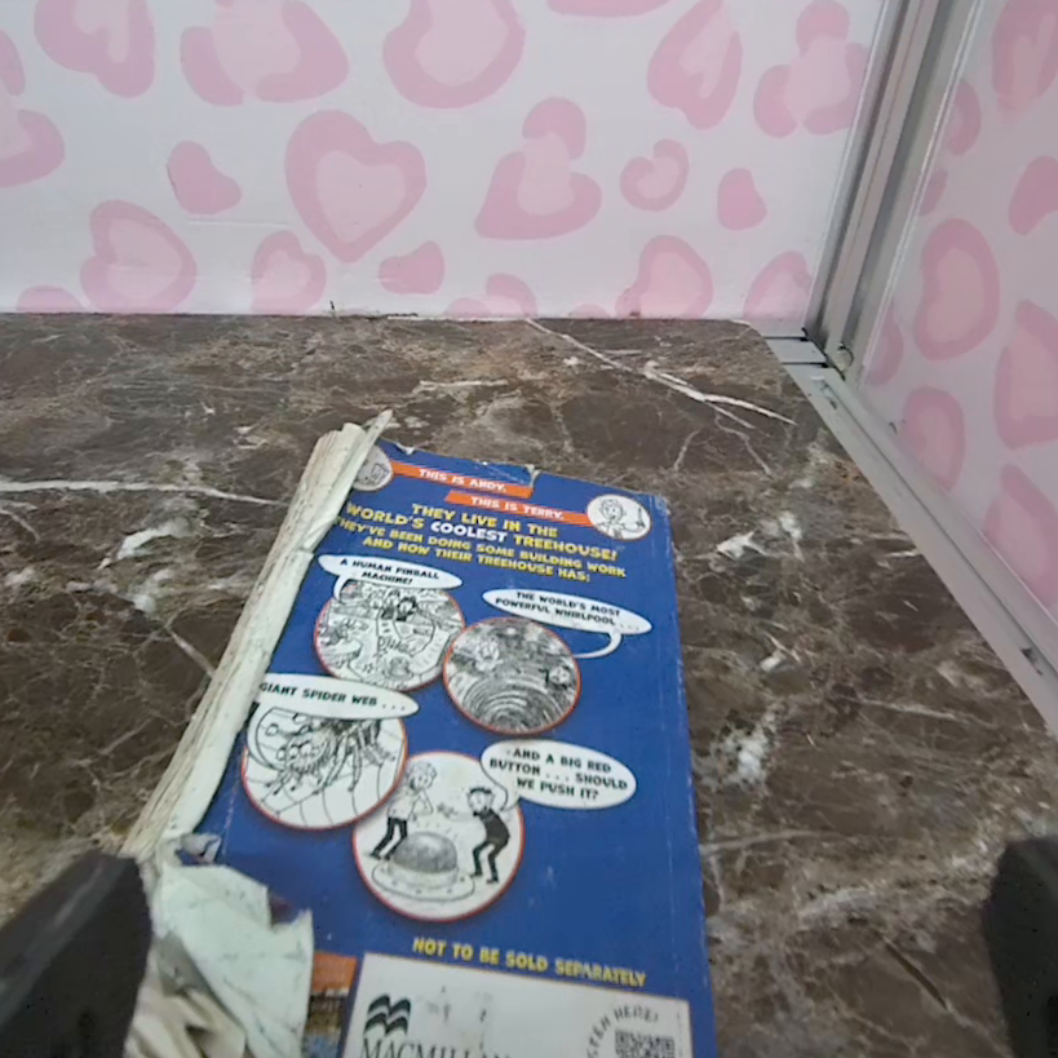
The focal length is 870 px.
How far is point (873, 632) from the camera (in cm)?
30.6
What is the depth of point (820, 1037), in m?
0.199
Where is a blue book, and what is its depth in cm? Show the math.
Pixel: (454, 796)
Endpoints: (214, 840), (693, 799)
Size in the image = √((693 − 214)² + (840 − 799)²) = 481 px
Real size ≈ 11.2 cm
Distance from the camera = focal length × real size / size in the image = 870 × 11.2 / 481 = 20.3 cm
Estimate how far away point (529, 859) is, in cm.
19.8
